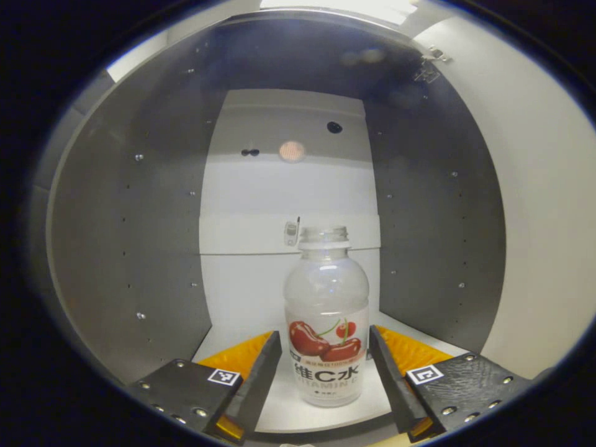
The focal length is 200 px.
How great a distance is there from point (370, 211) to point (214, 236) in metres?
0.331

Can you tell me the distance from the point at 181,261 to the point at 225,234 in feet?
0.378

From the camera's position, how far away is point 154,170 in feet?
0.628

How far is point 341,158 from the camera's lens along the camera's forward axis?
1.391 feet

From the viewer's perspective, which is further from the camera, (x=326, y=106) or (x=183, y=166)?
(x=326, y=106)

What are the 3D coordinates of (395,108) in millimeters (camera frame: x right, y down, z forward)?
(188, -267, 305)

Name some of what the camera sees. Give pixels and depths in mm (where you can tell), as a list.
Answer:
- bottle [326, 323]: 108 mm
- cabinet [126, 248]

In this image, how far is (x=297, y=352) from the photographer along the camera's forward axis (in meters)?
0.113

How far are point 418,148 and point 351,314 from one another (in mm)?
306

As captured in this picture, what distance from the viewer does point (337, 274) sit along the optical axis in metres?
0.121

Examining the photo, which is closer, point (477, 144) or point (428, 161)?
point (477, 144)

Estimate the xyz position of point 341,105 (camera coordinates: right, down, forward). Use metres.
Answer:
(0.109, -0.365, 0.445)

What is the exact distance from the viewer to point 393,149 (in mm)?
333

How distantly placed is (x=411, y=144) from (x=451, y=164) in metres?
0.105

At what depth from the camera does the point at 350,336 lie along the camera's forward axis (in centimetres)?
10.7

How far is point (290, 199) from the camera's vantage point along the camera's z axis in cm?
39.7

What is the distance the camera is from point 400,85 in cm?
26.9

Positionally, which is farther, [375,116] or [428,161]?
[375,116]
